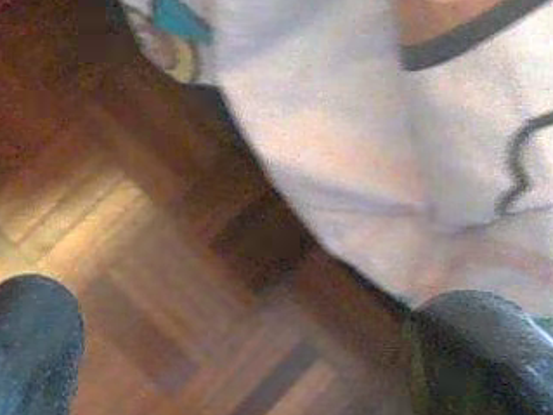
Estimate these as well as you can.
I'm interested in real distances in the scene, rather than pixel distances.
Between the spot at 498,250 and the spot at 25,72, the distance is 52.1 cm.
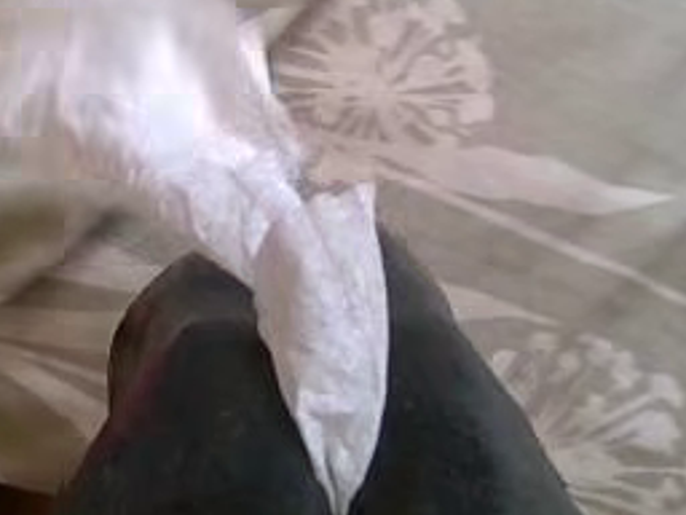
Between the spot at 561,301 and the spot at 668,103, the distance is 6.5 cm.
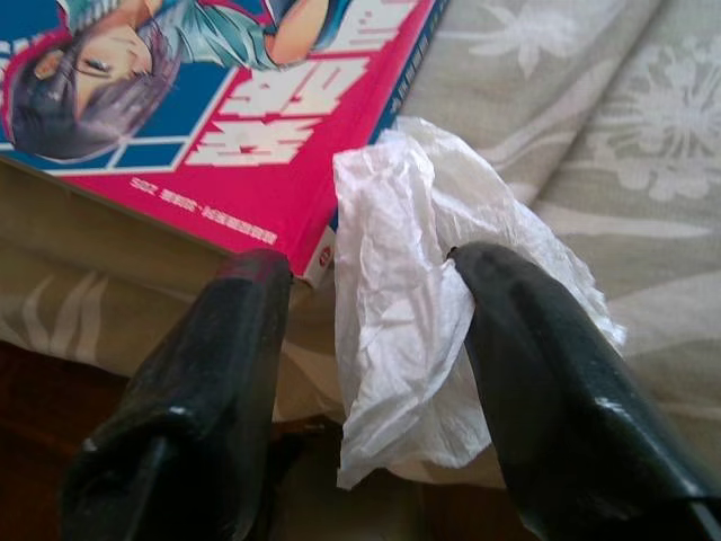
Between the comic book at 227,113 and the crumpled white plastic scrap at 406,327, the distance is 9.6 cm.
